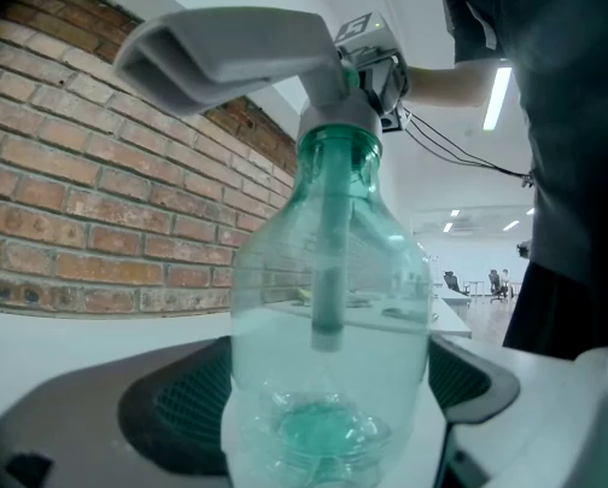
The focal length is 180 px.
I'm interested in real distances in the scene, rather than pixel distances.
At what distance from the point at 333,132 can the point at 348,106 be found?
2.6 centimetres

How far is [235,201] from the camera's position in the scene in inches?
21.85

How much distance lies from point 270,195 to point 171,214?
354 mm

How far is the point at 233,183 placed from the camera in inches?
21.54

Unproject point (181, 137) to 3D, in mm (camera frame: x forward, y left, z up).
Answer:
(408, 326, 276)

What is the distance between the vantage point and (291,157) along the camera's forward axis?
78.0 centimetres

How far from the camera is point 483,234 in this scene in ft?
10.62

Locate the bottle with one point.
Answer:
[331, 330]

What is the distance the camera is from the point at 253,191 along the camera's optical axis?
0.61 m

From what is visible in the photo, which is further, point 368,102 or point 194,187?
point 194,187

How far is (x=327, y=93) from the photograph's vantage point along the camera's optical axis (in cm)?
10.4

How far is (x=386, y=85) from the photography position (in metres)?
0.11

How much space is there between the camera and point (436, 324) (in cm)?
34.5

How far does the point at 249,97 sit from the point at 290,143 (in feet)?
0.89

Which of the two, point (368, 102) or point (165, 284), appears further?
point (165, 284)

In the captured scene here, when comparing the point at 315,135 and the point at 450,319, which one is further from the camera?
the point at 450,319

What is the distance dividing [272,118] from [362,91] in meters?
0.68

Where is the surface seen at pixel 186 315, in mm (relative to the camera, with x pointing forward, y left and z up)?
(404, 294, -171)
